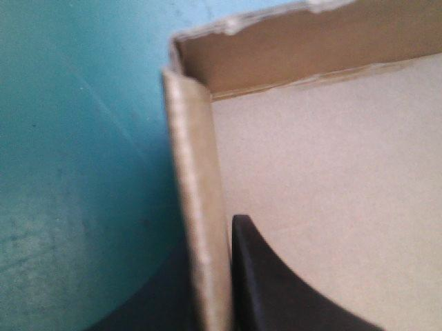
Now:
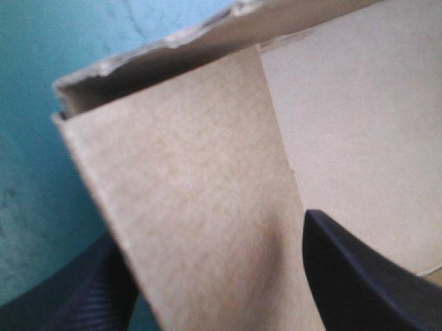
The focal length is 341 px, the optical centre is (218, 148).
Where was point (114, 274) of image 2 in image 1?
on the gripper
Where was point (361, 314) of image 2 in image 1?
on the gripper
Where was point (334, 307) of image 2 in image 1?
on the gripper
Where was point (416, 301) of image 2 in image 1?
on the gripper
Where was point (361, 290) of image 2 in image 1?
on the gripper
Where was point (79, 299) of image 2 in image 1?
on the gripper
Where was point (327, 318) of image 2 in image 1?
on the gripper
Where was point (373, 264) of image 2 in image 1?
on the gripper
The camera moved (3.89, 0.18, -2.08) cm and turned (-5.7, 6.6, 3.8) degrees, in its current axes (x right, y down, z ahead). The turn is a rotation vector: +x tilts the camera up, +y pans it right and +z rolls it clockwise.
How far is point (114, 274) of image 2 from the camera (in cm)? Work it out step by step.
Match in image 1: it moves with the camera, so can't triangulate
Depth ≈ 9.2 cm
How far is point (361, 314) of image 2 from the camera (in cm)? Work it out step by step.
Match in image 1: it moves with the camera, so can't triangulate
Depth ≈ 7.7 cm
